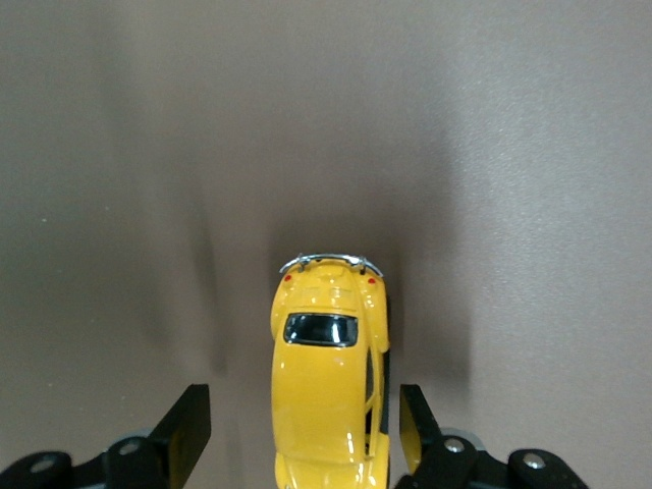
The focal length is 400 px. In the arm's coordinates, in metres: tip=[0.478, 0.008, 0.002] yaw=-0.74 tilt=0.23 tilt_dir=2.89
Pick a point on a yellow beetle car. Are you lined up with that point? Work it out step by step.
Yellow beetle car: at (328, 382)
Spot straight below the gripper: (304, 398)
Gap right in the image ≈ 0.016 m
Gap up in the image ≈ 0.021 m
Image right, in the arm's axes = (cos(yaw), sin(yaw)) = (cos(-0.74), sin(-0.74)) = (0.738, -0.674)
Image up, in the arm's axes = (-sin(yaw), cos(yaw)) = (0.674, 0.738)
Move = gap right × image right + gap up × image up = 0.016 × (0.738, -0.674) + 0.021 × (0.674, 0.738) = (0.026, 0.005) m
Target = tip + move = (0.478, 0.008) + (0.026, 0.005) = (0.504, 0.013) m
Distance to move = √(0.026² + 0.005²) = 0.026 m
Lined up (within 0.02 m)? 0.026 ≥ 0.02, so no
